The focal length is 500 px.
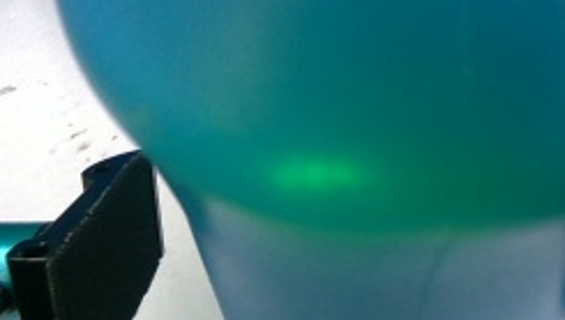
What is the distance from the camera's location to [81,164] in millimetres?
241

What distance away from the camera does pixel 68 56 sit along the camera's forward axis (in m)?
0.299

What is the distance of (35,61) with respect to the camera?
0.979 ft

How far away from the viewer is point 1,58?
305 millimetres

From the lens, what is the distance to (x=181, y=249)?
20.4 centimetres

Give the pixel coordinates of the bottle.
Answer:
[411,77]

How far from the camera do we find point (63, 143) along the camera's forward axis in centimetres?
25.1
